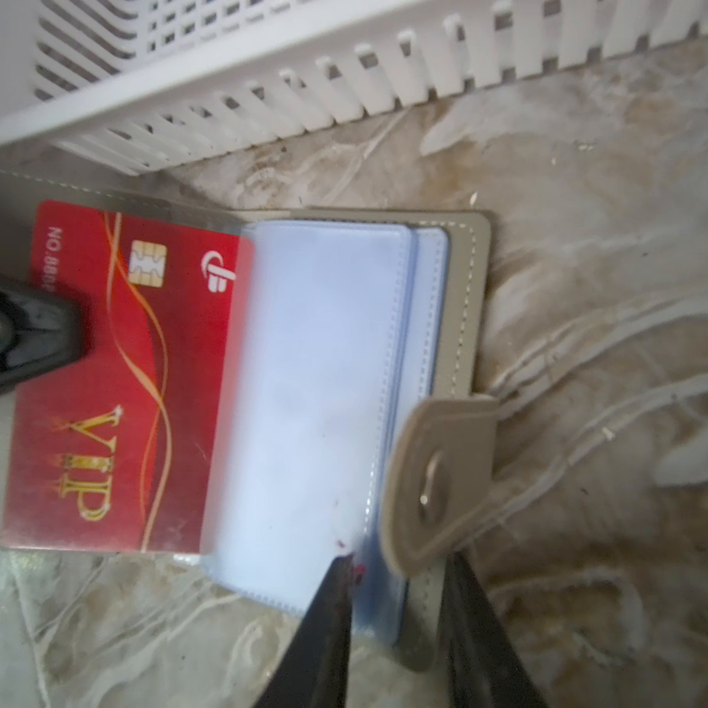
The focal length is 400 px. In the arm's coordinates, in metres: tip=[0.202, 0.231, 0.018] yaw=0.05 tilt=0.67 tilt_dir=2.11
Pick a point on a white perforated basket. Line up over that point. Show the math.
White perforated basket: pixel (153, 84)
Spot straight below the gripper: (402, 576)
Offset right in the image ≈ -0.048 m
Offset up in the image ≈ 0.106 m
Image right, in the arm's axes = (cos(yaw), sin(yaw)) = (cos(0.05), sin(0.05)) = (0.999, 0.050)
Image up, in the arm's axes = (-sin(yaw), cos(yaw)) = (-0.050, 0.999)
Move = offset right · image right + offset up · image up = -0.048 · (0.999, 0.050) + 0.106 · (-0.050, 0.999) = (-0.053, 0.103) m
Goal = tip + move = (0.202, 0.231) + (-0.053, 0.103) = (0.149, 0.334) m
Distance to move = √((-0.053)² + 0.103²) = 0.116 m
Lined up before moving (within 0.02 m)? 0.116 ≥ 0.02, so no
